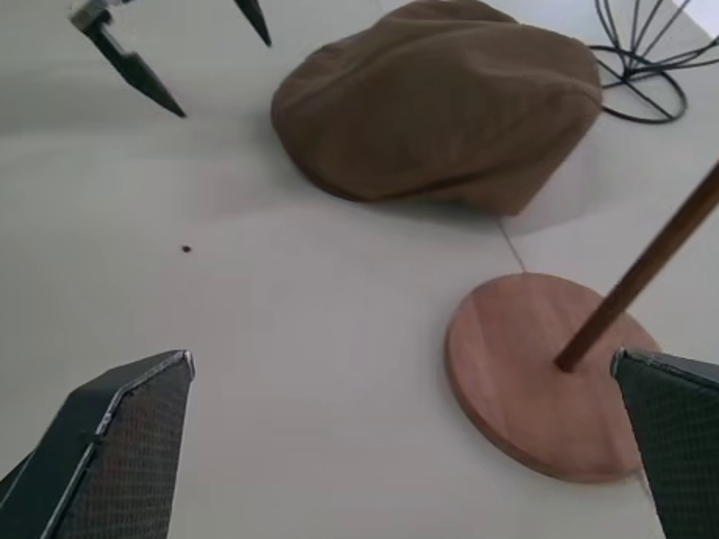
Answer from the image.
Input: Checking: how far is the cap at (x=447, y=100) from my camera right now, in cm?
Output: 40.6 centimetres
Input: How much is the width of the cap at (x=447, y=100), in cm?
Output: 22.8 centimetres
